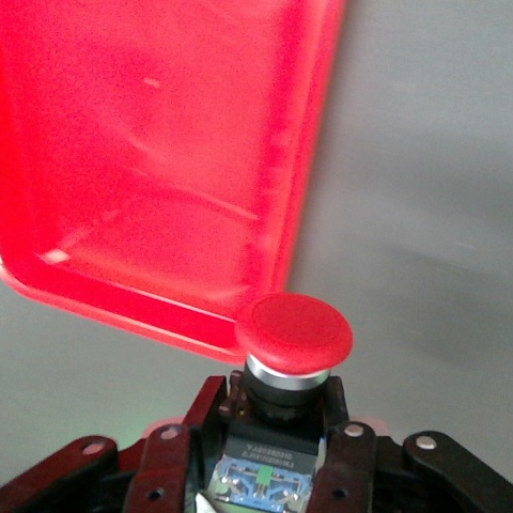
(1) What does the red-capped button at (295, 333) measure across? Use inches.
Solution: 1.4 inches.
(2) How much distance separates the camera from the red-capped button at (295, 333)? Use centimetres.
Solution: 12.7 centimetres.
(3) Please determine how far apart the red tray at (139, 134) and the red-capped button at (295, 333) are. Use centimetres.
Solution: 25.2 centimetres.
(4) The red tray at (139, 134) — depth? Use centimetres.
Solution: 31.4 centimetres.
